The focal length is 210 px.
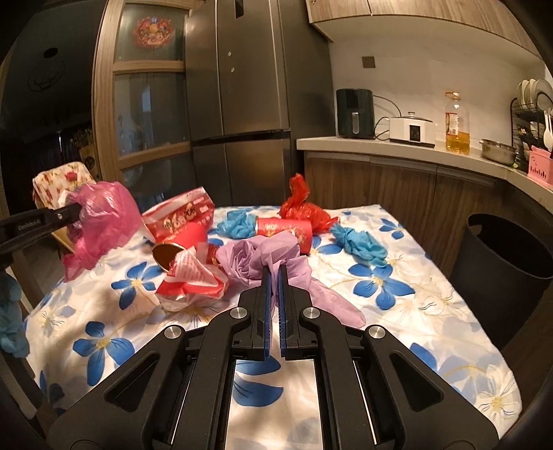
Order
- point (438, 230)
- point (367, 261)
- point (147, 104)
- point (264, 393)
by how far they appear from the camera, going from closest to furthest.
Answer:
1. point (264, 393)
2. point (367, 261)
3. point (438, 230)
4. point (147, 104)

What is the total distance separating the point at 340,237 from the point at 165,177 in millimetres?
1230

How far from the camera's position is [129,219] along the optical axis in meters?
0.147

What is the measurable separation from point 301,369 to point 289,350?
0.443 ft

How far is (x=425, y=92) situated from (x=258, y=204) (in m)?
1.240

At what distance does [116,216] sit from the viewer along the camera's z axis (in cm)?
13.9

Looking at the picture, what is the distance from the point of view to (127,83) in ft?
2.662

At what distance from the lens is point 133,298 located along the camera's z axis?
0.231 meters

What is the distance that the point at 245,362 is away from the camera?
170 millimetres

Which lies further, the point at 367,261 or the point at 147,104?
the point at 147,104

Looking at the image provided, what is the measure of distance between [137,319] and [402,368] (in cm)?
27.0

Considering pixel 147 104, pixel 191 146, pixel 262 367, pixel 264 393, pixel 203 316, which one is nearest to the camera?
pixel 264 393

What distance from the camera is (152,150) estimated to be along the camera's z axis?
1.067m

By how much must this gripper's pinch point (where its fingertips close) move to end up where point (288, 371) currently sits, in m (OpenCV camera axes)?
(0.013, 0.105, 0.031)

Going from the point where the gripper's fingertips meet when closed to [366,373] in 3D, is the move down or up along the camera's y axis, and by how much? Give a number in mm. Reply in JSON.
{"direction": "down", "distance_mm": 19}

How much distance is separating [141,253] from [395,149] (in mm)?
874

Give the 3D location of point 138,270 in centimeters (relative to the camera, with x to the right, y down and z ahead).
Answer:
(-22.5, 8.4, 29.2)

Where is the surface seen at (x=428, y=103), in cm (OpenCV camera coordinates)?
(94.1, -71.0, 87.2)

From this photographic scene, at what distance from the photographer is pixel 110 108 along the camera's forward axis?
0.761m

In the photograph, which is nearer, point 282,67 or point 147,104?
point 282,67

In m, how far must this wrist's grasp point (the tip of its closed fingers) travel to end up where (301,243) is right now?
0.177

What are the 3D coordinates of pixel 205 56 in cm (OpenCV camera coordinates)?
(-38.8, -92.4, 87.8)

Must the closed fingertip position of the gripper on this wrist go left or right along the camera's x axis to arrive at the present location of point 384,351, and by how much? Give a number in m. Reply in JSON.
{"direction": "right", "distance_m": 0.037}

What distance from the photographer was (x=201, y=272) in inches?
8.47

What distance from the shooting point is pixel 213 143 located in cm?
109.8

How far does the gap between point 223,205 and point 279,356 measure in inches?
44.24
